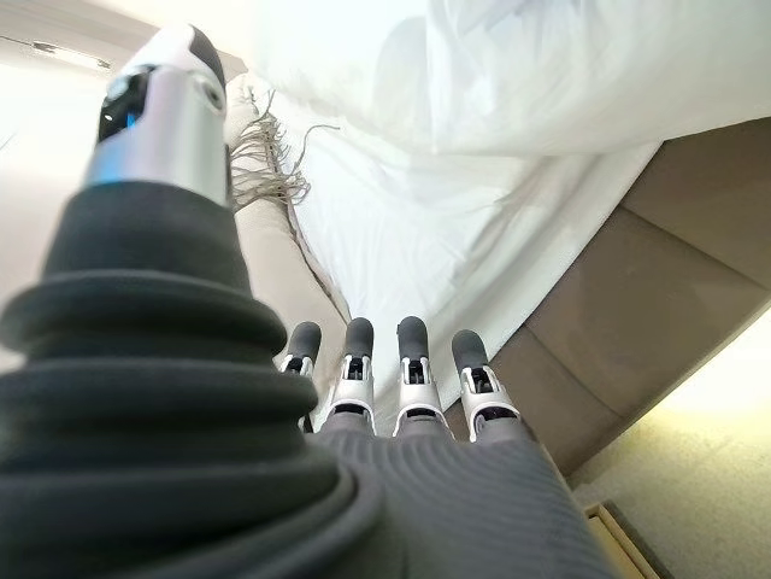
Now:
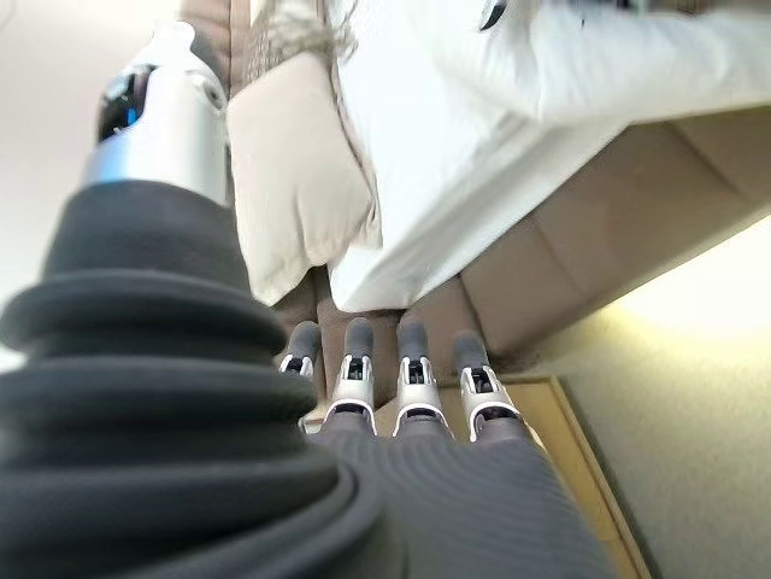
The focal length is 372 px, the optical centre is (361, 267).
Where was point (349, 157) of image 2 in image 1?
[317, 289]
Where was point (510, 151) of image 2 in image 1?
[490, 264]
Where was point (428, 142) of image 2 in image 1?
[400, 266]
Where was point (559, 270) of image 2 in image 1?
[583, 385]
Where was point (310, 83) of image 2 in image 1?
[266, 224]
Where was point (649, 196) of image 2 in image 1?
[655, 290]
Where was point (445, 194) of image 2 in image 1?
[432, 318]
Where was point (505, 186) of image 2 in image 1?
[494, 299]
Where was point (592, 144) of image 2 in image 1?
[571, 245]
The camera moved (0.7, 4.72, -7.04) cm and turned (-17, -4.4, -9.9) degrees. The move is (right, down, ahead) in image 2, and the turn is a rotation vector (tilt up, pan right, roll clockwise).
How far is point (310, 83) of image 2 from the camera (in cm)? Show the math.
In image 1: (266, 224)
Lens distortion: small
With the camera's turn undone = (266, 224) rotated by (17, 4.4, 9.9) degrees = (308, 92)
Parallax in y = 92 − 83 = 9 px, too small to triangulate
Depth ≈ 94.9 cm
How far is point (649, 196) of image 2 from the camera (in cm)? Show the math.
In image 1: (655, 290)
Lens distortion: too large to triangulate
Depth ≈ 46.2 cm
